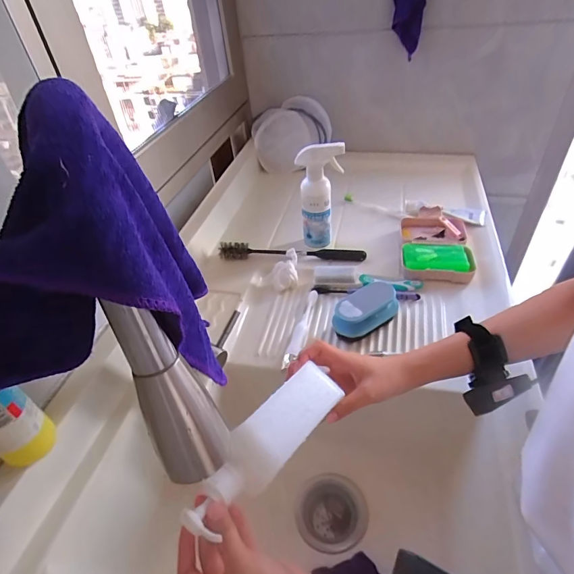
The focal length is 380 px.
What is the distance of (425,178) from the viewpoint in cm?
92.9

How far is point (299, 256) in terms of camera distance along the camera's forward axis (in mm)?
747

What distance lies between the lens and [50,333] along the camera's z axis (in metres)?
0.275

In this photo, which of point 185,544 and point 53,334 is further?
point 185,544

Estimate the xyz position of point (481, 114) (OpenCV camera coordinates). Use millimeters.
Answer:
(518, -460, 1023)

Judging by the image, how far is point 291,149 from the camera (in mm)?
1024

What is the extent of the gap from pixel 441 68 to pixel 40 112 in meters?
0.993

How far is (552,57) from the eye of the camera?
3.064 ft

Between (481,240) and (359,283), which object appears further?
(481,240)

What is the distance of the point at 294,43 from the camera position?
3.138ft

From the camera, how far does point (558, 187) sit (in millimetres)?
1007

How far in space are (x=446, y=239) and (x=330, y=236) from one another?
222mm

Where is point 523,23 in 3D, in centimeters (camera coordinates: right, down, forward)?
(55.2, -61.5, 89.4)

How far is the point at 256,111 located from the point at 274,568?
1.023 m

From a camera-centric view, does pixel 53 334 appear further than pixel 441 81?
No

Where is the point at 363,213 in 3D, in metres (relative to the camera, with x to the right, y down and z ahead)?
(0.170, -0.164, 0.851)

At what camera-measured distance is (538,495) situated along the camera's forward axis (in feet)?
0.973

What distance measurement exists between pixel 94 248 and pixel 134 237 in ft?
0.074

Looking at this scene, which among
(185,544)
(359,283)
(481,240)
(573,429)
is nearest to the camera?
(573,429)

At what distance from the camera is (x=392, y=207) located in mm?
858

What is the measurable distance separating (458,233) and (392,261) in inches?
5.73

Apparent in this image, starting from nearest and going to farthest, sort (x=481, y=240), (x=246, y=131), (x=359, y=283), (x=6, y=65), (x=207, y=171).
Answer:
(x=6, y=65) → (x=359, y=283) → (x=481, y=240) → (x=207, y=171) → (x=246, y=131)

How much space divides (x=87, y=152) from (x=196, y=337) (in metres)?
0.144
